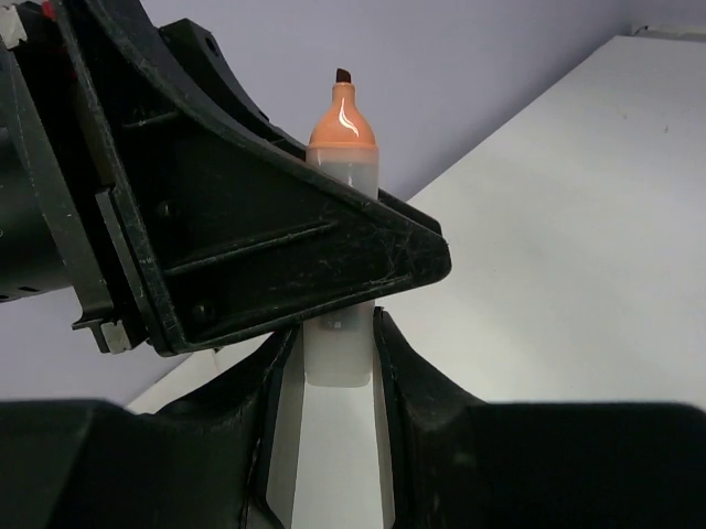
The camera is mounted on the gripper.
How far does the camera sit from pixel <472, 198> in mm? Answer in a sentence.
The estimated depth of pixel <472, 198> from the camera is 516 mm.
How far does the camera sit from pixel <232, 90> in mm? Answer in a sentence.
The estimated depth of pixel <232, 90> from the camera is 149 mm.
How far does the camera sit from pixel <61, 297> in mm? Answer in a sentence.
The estimated depth of pixel <61, 297> from the camera is 500 mm.
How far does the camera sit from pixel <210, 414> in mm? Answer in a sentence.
The estimated depth of pixel <210, 414> from the camera is 69 mm.
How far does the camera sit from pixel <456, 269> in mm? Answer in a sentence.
The estimated depth of pixel <456, 269> from the camera is 458 mm.
